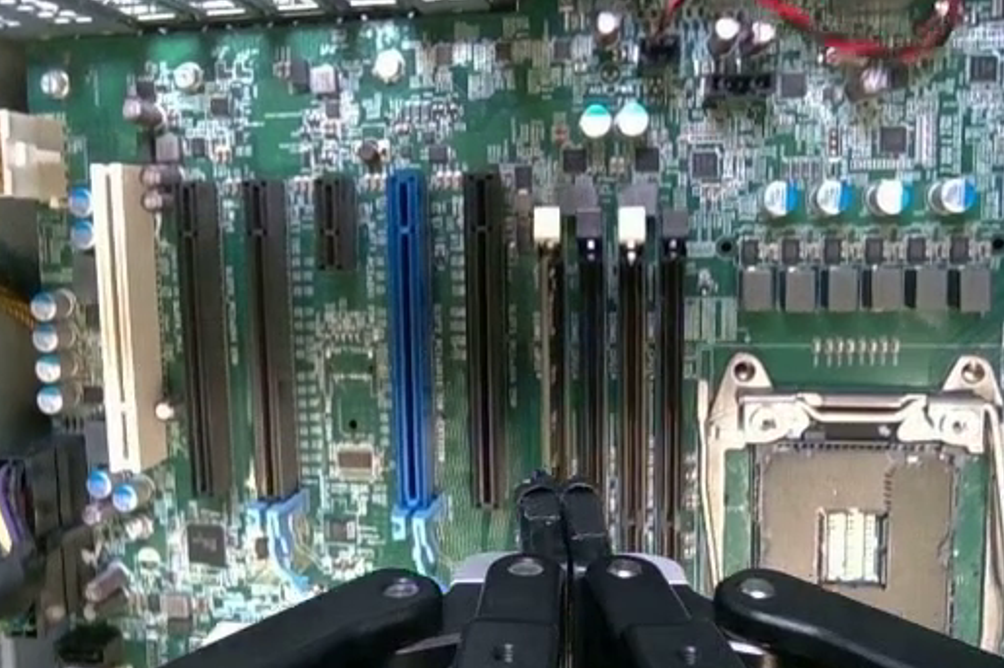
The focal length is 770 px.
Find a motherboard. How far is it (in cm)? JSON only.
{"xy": [361, 359], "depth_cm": 21.6}
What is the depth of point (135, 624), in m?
0.234
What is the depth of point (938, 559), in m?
0.196
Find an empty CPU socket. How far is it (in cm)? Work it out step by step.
Pixel: (858, 515)
Edge pixels: (701, 490), (994, 503)
Span in the image = √((994 − 701)² + (503 − 490)²) = 293 px
Real span ≈ 7.3 cm
Depth = focal length × real span ÷ span in the image = 770 × 7.3 ÷ 293 = 19.2 cm
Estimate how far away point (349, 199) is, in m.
0.208
